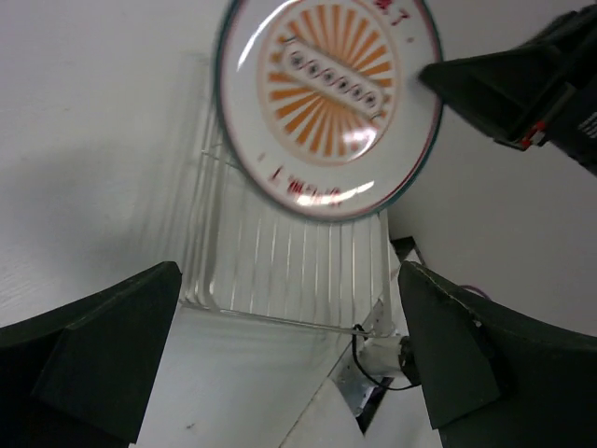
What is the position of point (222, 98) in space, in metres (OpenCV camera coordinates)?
(-0.048, -0.080, 0.224)

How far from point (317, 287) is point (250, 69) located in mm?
419

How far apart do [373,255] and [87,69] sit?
555mm

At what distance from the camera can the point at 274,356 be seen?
1.641 ft

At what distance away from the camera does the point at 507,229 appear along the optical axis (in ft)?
2.368

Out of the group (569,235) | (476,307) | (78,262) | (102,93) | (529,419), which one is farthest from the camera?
(569,235)

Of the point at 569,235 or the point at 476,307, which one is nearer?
the point at 476,307

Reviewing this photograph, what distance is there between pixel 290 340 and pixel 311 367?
0.188 feet

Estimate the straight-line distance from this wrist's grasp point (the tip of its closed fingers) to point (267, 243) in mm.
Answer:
391

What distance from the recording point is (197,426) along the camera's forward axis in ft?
1.320

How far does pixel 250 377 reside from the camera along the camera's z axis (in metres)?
0.466

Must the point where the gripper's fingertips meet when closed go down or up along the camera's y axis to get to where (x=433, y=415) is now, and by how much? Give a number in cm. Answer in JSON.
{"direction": "down", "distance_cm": 4.1}

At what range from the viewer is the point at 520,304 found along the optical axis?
780mm

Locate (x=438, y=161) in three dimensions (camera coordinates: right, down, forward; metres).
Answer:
(0.279, -0.136, 0.736)

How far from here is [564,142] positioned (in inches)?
10.14

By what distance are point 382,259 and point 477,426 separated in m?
0.674

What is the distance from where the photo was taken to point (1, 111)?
0.340 meters

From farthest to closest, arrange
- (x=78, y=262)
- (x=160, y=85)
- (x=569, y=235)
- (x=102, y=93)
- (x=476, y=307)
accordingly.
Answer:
(x=569, y=235)
(x=160, y=85)
(x=102, y=93)
(x=78, y=262)
(x=476, y=307)

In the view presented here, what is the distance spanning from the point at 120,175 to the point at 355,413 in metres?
0.495

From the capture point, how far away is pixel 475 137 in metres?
0.678

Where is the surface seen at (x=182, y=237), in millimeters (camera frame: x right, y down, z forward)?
(-144, 10, 442)

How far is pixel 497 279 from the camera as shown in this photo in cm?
78.1

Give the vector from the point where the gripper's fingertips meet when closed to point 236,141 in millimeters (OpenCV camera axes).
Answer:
(-35, -72, 83)

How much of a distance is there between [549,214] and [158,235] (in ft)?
2.206

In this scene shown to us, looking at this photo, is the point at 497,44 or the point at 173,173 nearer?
the point at 173,173

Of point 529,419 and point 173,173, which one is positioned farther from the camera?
point 173,173

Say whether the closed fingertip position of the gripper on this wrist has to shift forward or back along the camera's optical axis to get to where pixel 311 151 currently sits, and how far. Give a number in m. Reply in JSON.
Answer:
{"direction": "forward", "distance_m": 0.106}
